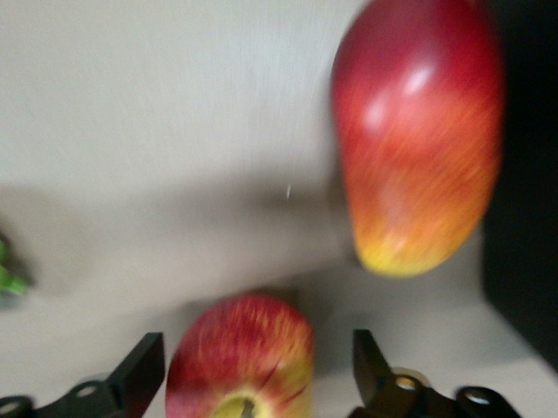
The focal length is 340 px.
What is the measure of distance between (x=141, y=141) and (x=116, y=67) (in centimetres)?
3.6

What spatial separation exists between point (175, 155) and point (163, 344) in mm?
91

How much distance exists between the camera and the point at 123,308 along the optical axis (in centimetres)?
19.1

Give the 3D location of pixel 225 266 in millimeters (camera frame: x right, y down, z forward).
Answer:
(-31, 30, 186)

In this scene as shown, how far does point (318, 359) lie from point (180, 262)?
9.9 centimetres

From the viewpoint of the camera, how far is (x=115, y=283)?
0.19m

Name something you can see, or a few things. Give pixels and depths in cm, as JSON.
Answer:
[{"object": "elongated fruit", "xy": [418, 131], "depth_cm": 11.7}, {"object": "apple", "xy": [240, 357], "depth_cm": 13.8}]

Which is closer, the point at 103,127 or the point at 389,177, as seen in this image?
the point at 389,177

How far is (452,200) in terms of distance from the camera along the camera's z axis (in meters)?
0.13

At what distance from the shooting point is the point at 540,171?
0.433 feet

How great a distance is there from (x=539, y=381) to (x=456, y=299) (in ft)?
0.26

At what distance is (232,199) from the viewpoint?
17.7 cm

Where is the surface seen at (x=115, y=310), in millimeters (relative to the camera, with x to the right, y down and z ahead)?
(-95, 56, 191)

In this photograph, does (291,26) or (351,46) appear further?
(291,26)

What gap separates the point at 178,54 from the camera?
160 millimetres

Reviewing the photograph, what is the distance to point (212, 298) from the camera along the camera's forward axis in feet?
0.62

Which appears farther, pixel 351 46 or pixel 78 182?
pixel 78 182

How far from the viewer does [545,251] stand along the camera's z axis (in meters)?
0.14
